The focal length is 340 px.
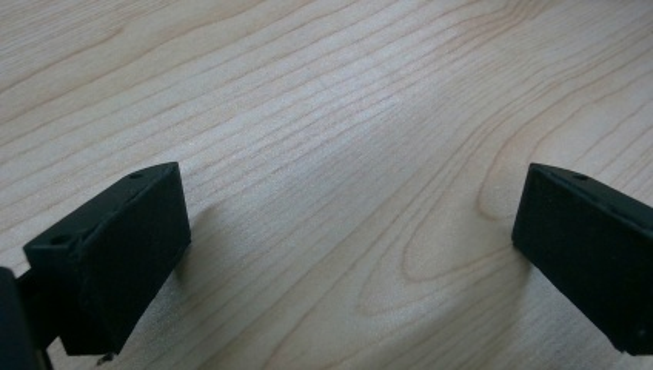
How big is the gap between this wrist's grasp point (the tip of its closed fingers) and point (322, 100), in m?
0.032

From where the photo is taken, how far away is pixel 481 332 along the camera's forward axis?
87mm

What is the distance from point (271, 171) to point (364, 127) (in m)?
0.033

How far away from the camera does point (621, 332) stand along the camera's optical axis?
0.061 m

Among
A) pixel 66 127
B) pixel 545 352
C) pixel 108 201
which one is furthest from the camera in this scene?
pixel 66 127

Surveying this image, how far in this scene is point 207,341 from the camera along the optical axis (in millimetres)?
85

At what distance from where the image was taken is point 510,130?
0.110 m

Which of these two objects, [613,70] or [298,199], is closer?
[298,199]

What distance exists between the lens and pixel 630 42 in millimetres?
125

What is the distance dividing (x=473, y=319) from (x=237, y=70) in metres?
0.107

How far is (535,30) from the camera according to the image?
0.126 m

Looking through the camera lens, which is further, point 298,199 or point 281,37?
point 281,37

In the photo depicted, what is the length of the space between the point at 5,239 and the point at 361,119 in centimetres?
11.0

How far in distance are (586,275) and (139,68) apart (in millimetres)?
141

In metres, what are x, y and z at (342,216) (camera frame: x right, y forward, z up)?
(0.005, 0.098, -0.009)

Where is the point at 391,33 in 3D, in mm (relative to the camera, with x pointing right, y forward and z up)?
(24, 124, 57)

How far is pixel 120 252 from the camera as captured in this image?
61 millimetres

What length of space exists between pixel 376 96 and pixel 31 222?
0.111 m

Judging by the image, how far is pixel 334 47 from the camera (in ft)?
0.399

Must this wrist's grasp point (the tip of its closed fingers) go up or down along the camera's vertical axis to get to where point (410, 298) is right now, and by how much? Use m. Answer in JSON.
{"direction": "down", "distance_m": 0.028}

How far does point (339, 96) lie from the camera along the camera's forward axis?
0.372ft

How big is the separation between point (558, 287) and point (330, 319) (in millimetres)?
54

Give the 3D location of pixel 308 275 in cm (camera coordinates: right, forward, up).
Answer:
(-0.5, 9.2, -2.5)

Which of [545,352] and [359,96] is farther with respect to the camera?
[359,96]

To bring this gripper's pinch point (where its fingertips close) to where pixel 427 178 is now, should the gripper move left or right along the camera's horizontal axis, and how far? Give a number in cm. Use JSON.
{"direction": "right", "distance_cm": 2.1}

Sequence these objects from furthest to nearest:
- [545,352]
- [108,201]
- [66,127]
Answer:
[66,127] > [545,352] > [108,201]

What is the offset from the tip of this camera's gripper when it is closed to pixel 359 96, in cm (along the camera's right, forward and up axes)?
(0.1, 0.2, 3.2)
